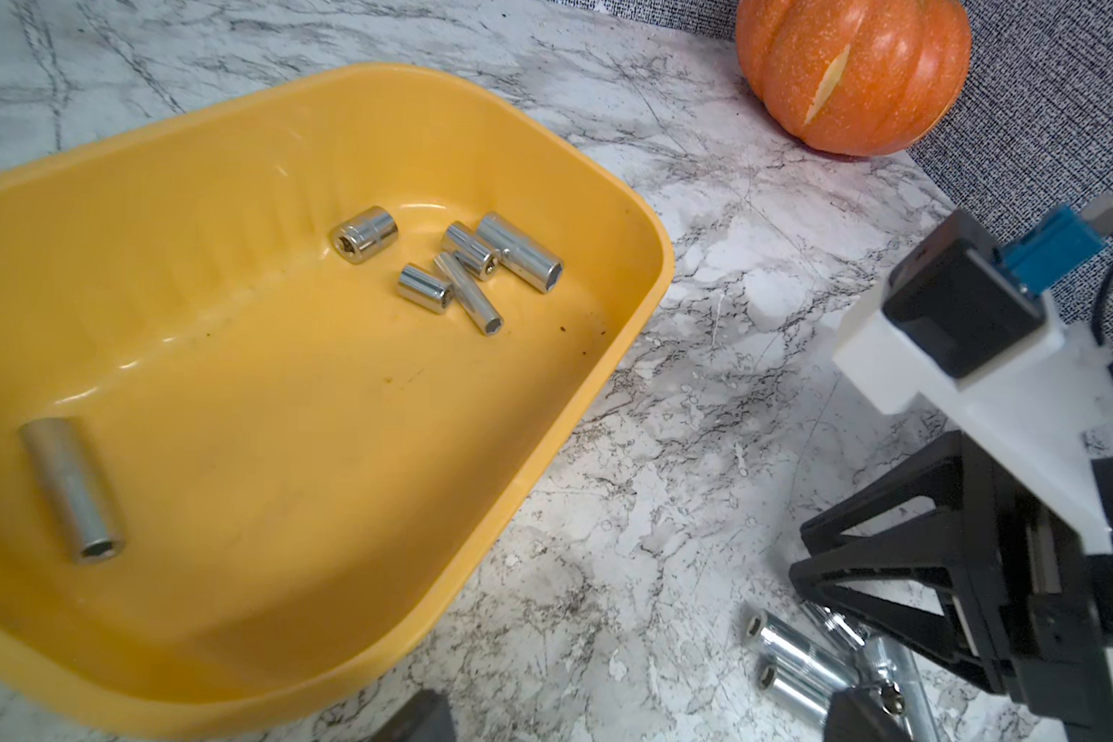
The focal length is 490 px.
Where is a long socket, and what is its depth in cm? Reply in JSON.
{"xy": [68, 474], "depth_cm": 14.3}
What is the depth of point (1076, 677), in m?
0.135
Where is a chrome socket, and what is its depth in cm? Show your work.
Location: (365, 234)
Opposite edges: (337, 252), (391, 218)
Size in pixels = sqrt((391 - 337)^2 + (252 - 218)^2) = 64 px
True size ≈ 2.8 cm
Distance = focal length * true size / size in pixels = 490 * 2.8 / 64 = 21.4 cm
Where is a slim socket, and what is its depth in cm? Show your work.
Location: (472, 298)
Opposite edges: (439, 254), (497, 331)
Size in pixels = sqrt((497 - 439)^2 + (331 - 254)^2) = 96 px
True size ≈ 4.6 cm
Distance = focal length * true size / size in pixels = 490 * 4.6 / 96 = 23.5 cm
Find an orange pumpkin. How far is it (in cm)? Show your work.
Location: (856, 58)
Opposite edges: (743, 71), (966, 71)
Size in pixels = 966 - 743 = 223 px
True size ≈ 18.6 cm
Distance = focal length * true size / size in pixels = 490 * 18.6 / 223 = 40.9 cm
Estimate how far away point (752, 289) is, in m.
0.326
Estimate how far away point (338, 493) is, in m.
0.175
